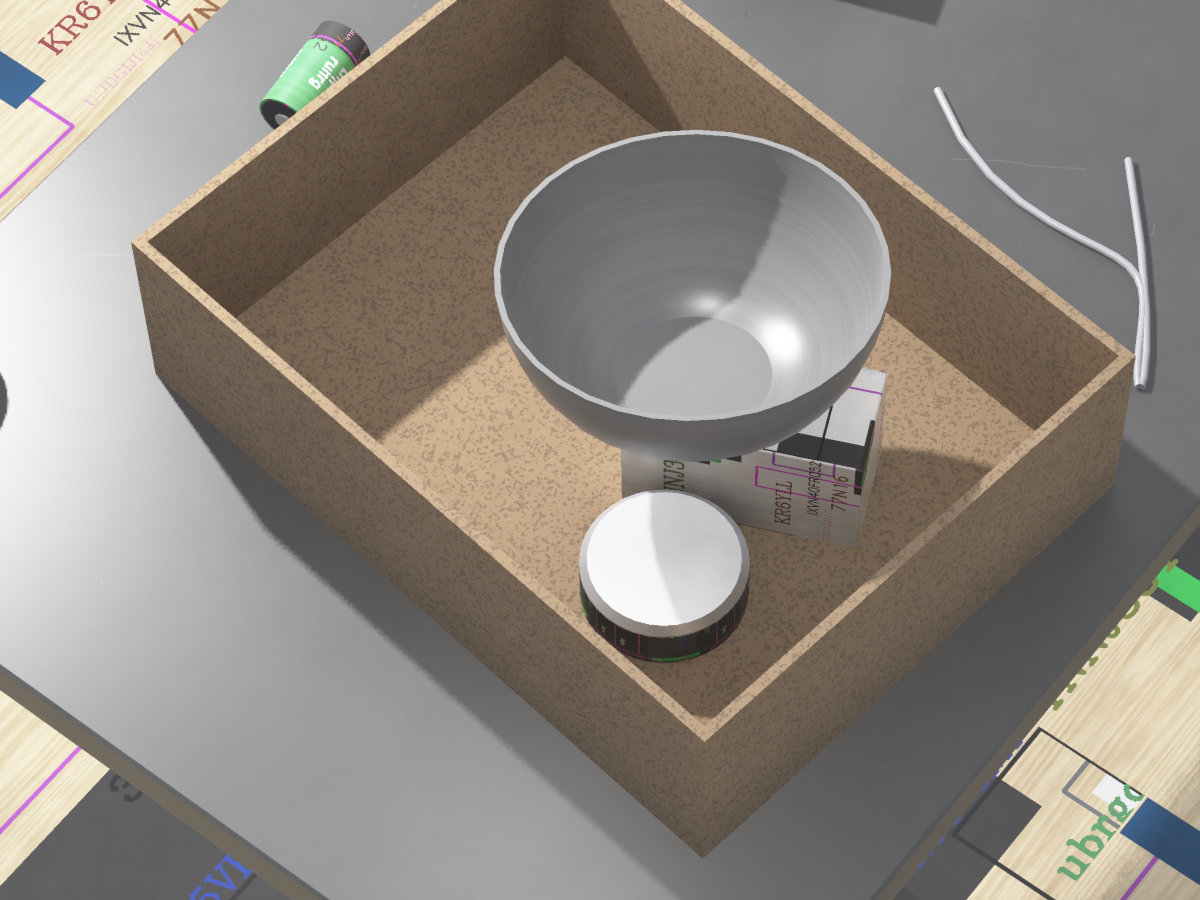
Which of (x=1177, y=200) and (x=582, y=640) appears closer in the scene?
(x=582, y=640)

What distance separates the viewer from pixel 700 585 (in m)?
2.10

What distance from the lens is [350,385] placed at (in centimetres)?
221.2

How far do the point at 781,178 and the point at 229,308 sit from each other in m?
0.31

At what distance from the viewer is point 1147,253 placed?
2.25 m

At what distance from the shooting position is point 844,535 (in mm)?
2147

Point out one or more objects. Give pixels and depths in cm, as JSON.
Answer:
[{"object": "can", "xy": [664, 576], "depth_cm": 210.8}, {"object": "bowl", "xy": [692, 292], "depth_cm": 214.3}]

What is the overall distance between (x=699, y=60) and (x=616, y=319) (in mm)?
162

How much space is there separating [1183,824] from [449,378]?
1.02 m

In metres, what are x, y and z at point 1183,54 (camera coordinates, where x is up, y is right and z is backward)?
(0.216, 0.318, -2.323)

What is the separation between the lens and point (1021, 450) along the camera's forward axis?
2.05 metres

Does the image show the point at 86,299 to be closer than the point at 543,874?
No

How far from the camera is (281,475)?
85.59 inches

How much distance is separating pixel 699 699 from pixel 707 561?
0.225ft

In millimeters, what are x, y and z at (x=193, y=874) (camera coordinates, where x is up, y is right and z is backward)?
(-304, -291, -3045)

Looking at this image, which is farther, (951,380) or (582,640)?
(951,380)

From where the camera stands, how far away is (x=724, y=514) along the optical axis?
6.983ft

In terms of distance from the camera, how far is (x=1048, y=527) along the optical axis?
2141 millimetres
